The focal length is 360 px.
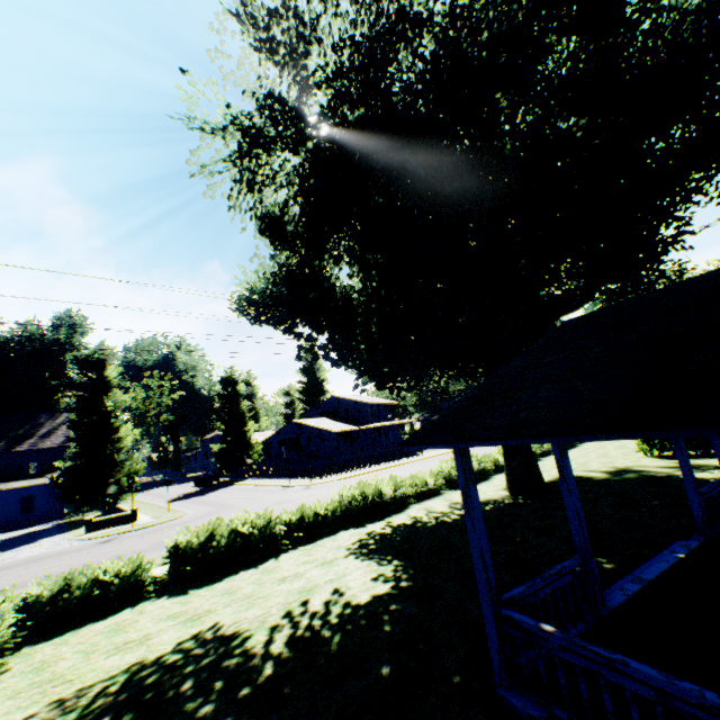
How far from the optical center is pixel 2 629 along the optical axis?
8625mm

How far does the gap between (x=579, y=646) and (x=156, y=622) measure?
376 inches

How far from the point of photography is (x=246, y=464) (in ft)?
165

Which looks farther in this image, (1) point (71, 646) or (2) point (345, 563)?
(2) point (345, 563)

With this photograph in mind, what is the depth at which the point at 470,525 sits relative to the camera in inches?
212

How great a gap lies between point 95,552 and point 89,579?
955 centimetres

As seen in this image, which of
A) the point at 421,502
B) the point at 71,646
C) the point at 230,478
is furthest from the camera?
the point at 230,478

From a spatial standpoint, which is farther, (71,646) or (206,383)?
(206,383)

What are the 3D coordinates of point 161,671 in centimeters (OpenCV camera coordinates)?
(-378, 592, 685)

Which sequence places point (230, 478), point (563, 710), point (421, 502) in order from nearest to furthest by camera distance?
point (563, 710) → point (421, 502) → point (230, 478)

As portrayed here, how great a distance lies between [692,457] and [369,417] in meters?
40.0

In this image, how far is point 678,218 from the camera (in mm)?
17516

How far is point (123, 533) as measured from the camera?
21.3 m

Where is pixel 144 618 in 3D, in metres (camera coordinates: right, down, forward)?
(-5.57, 6.67, 9.30)

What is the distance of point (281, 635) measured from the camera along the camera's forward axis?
7.50 metres

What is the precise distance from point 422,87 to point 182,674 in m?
20.4

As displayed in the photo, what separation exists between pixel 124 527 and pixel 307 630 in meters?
21.6

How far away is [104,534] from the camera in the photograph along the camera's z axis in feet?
70.2

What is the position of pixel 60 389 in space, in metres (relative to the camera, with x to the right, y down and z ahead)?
(-38.60, 3.84, 46.34)

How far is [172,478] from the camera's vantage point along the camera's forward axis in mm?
72750

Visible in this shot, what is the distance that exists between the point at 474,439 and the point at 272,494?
27.5 m

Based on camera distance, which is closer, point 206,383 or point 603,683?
point 603,683

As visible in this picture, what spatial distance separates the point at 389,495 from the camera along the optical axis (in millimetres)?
17453
